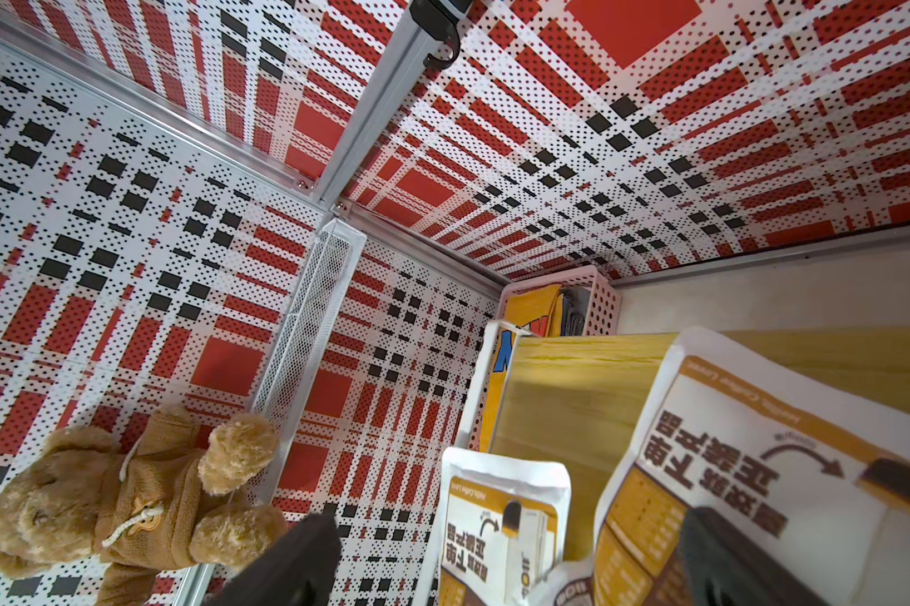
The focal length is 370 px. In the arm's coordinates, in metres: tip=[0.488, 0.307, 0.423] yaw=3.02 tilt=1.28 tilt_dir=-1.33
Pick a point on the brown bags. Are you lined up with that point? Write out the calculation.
Brown bags: pixel (505, 549)
Spot straight below the gripper: (615, 560)
Offset right in the picture ≈ -0.051 m
Offset up in the picture ≈ 0.008 m
Picture right, in the arm's axes = (cos(yaw), sin(yaw)) = (cos(3.02), sin(3.02)) = (-0.993, 0.121)
Picture up, in the arm's axes = (-sin(yaw), cos(yaw)) = (-0.121, -0.993)
Move = offset right × picture right + offset up × picture up = -0.051 × (-0.993, 0.121) + 0.008 × (-0.121, -0.993) = (0.050, -0.014) m
Target = tip + move = (0.488, 0.307) + (0.050, -0.014) = (0.538, 0.293) m
Distance to move = √(0.050² + (-0.014)²) = 0.052 m
Lined up (within 0.02 m)? 0.052 ≥ 0.02, so no
